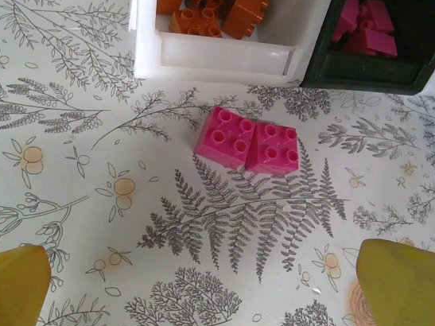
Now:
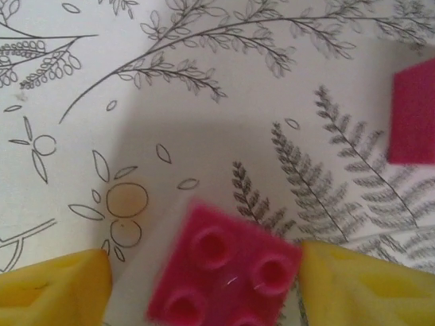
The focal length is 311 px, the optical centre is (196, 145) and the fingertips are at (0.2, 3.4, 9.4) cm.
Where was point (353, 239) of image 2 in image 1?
[232, 206]
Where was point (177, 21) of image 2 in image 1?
[147, 105]
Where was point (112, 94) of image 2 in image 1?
[117, 137]
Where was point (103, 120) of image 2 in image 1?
[113, 148]
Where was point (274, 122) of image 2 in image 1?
[193, 151]
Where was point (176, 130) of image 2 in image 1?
[148, 154]
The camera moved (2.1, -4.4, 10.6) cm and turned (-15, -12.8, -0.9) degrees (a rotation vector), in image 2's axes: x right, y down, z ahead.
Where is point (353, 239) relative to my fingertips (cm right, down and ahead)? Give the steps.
Same point in image 1: (232, 206)
Lens distortion: small
With the camera's turn undone = (232, 206) rotated by (15, 12.8, 0.9) degrees = (304, 126)
Shift in y = 126 - 239 = -113 px
Pixels from centre = 126 - 145 = -19 px
Depth = (focal length * move down - pixels from centre * move ahead) / shift = (311 * (-4.4) - (-19) * 10.6) / (-113) = (-1368.4 - (-201.4)) / (-113) = -1167 / (-113) = 10.3 cm
Right of the camera = (x - centre x) * depth / focal length = (353 - 196) * 10.3 / 311 = 5.2 cm
Down from the camera = (y - centre y) * depth / focal length = (239 - 145) * 10.3 / 311 = 3.1 cm
Offset = (right, down, depth) - fingertips = (5.2, 3.1, 10.3) - (0.2, 3.4, 9.4) = (5.0, -0.3, 0.9) cm
Would the fingertips close on that exact spot? no
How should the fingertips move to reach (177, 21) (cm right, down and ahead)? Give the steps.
Same point in image 1: (147, 105)
Lens distortion: small
With the camera's turn undone = (147, 105) rotated by (15, 12.8, 0.9) degrees = (218, 18)
Shift in x = 218 - 177 = 41 px
Pixels from centre = 218 - 196 = 22 px
Depth = (focal length * move right - pixels from centre * move ahead) / shift = (311 * 2.1 - 22 * 10.6) / 41 = (653.1 - 233.2) / 41 = 419.9 / 41 = 10.2 cm
Right of the camera = (x - centre x) * depth / focal length = (177 - 196) * 10.2 / 311 = -0.6 cm
Down from the camera = (y - centre y) * depth / focal length = (21 - 145) * 10.2 / 311 = -4.1 cm
Offset = (right, down, depth) - fingertips = (-0.6, -4.1, 10.2) - (0.2, 3.4, 9.4) = (-0.8, -7.5, 0.8) cm
Would the fingertips close on that exact spot? no
